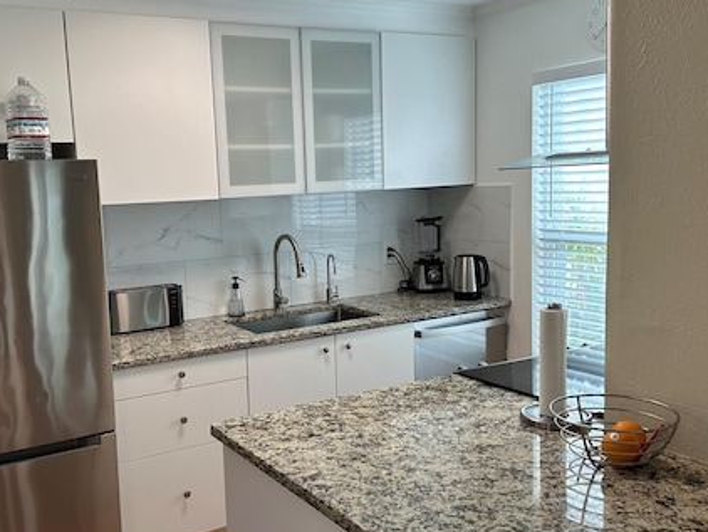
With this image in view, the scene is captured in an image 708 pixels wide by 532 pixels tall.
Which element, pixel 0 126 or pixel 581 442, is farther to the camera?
pixel 0 126

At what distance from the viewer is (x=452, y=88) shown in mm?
3781

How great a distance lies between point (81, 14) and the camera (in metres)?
2.72

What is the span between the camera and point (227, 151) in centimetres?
311

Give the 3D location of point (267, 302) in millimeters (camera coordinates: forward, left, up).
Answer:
(3657, 430, -183)

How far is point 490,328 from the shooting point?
12.2 ft

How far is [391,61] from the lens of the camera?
3564 millimetres

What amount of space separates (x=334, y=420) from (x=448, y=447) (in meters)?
0.32

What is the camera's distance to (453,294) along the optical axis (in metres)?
3.87

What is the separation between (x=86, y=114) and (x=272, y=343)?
1.15 meters

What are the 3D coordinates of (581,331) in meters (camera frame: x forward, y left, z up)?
(3.38, -1.00, -0.29)

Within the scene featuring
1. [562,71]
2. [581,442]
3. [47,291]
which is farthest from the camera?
[562,71]

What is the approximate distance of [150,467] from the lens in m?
2.81

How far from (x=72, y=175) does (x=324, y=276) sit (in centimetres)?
167

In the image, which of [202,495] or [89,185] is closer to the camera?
[89,185]

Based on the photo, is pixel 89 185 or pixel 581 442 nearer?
pixel 581 442

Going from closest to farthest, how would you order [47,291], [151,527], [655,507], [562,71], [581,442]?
1. [655,507]
2. [581,442]
3. [47,291]
4. [151,527]
5. [562,71]

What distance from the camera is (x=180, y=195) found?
9.84ft

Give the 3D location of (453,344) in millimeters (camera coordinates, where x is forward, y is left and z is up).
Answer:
(3588, -471, -377)

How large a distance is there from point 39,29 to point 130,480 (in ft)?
5.61

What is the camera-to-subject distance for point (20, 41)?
8.54ft

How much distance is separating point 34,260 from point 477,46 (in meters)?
2.47

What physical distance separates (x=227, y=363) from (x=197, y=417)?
242 millimetres
